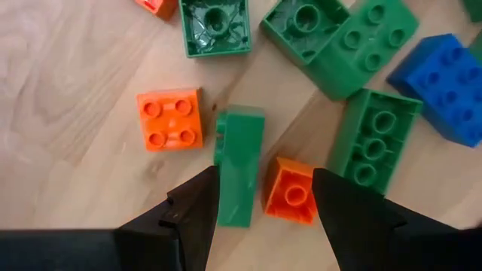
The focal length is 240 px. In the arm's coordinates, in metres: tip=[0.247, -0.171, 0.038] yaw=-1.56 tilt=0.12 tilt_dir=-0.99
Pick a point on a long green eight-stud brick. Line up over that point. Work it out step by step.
Long green eight-stud brick: pixel (340, 42)
Where the gripper would land: (259, 163)
Error right in the picture ~ 0.044 m
Error up in the picture ~ 0.062 m
Picture right, in the arm's axes = (cos(yaw), sin(yaw)) = (cos(-1.56), sin(-1.56)) = (0.011, -1.000)
Picture up, in the arm's axes = (-sin(yaw), cos(yaw)) = (1.000, 0.011)
Move = error right * picture right + error up * picture up = 0.044 * (0.011, -1.000) + 0.062 * (1.000, 0.011) = (0.062, -0.043) m
New position = tip + move = (0.247, -0.171) + (0.062, -0.043) = (0.309, -0.214) m
Length of the move = sqrt(0.062**2 + (-0.043)**2) = 0.075 m
Lined up already (within 0.02 m)? 0.075 >= 0.02, so no
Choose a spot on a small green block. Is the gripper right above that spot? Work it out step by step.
Small green block: pixel (215, 18)
Where the gripper would land: (259, 163)
Error right in the picture ~ -0.021 m
Error up in the picture ~ 0.072 m
Picture right, in the arm's axes = (cos(yaw), sin(yaw)) = (cos(-1.56), sin(-1.56)) = (0.011, -1.000)
Picture up, in the arm's axes = (-sin(yaw), cos(yaw)) = (1.000, 0.011)
Move = error right * picture right + error up * picture up = -0.021 * (0.011, -1.000) + 0.072 * (1.000, 0.011) = (0.072, 0.022) m
New position = tip + move = (0.247, -0.171) + (0.072, 0.022) = (0.319, -0.149) m
Length of the move = sqrt(0.072**2 + 0.022**2) = 0.075 m
Lined up (within 0.02 m)? 0.075 >= 0.02, so no
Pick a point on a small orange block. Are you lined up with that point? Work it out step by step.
Small orange block: pixel (169, 106)
Where the gripper would land: (259, 163)
Error right in the picture ~ -0.046 m
Error up in the picture ~ 0.029 m
Picture right, in the arm's axes = (cos(yaw), sin(yaw)) = (cos(-1.56), sin(-1.56)) = (0.011, -1.000)
Picture up, in the arm's axes = (-sin(yaw), cos(yaw)) = (1.000, 0.011)
Move = error right * picture right + error up * picture up = -0.046 * (0.011, -1.000) + 0.029 * (1.000, 0.011) = (0.028, 0.046) m
New position = tip + move = (0.247, -0.171) + (0.028, 0.046) = (0.275, -0.125) m
Length of the move = sqrt(0.028**2 + 0.046**2) = 0.054 m
Lined up (within 0.02 m)? 0.054 >= 0.02, so no
